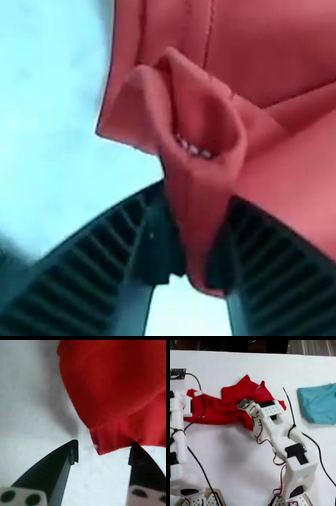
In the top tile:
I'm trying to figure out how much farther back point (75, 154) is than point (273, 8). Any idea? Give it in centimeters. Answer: 2.7 cm
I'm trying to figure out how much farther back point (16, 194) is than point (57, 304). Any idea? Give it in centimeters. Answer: 9.5 cm
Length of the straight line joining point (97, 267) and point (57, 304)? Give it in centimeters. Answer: 0.9 cm
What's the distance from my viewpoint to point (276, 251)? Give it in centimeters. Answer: 11.1 cm
